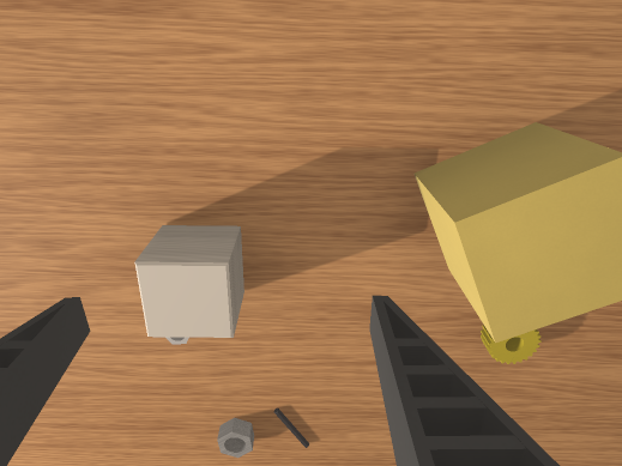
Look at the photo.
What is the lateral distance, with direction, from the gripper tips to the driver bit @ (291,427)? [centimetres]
1.3cm to the right

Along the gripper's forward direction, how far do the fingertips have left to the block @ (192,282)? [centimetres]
5.1cm

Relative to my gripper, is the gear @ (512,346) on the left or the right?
Right

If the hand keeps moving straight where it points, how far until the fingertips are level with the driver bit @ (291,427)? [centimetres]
7.9cm

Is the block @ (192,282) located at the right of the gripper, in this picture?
No

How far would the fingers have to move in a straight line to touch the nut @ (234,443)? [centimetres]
18.0cm

